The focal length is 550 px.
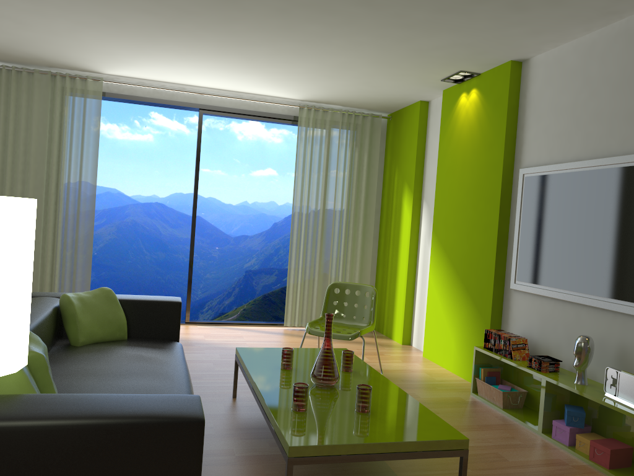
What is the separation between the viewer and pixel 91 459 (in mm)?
1575

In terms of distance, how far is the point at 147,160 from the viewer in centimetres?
1185

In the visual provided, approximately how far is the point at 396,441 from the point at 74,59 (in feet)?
15.4

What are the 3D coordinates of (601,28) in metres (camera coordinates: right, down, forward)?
(1.85, -1.36, 3.57)

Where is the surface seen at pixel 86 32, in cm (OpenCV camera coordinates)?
(-185, -165, 441)

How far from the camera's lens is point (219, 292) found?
489 inches

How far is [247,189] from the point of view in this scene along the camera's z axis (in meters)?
12.4

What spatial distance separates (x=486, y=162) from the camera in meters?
4.59

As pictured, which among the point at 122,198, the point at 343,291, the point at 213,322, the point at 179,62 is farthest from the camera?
the point at 122,198

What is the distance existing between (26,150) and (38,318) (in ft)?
10.8

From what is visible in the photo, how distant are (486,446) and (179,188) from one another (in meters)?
10.0

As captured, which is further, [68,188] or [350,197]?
[350,197]

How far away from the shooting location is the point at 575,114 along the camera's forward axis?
3.75 metres

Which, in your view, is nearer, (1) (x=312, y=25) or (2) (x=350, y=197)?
(1) (x=312, y=25)

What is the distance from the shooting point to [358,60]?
4631mm

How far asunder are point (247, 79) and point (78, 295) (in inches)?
114

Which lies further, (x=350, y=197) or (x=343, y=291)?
(x=350, y=197)

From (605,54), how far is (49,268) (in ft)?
17.4

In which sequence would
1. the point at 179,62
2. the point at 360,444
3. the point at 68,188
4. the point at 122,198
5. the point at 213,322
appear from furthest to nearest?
the point at 122,198, the point at 213,322, the point at 68,188, the point at 179,62, the point at 360,444

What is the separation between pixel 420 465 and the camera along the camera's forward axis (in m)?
2.90

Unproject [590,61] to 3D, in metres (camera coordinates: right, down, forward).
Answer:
(1.82, -1.18, 3.65)

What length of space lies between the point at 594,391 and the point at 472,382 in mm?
1160

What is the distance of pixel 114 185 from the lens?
38.1 ft
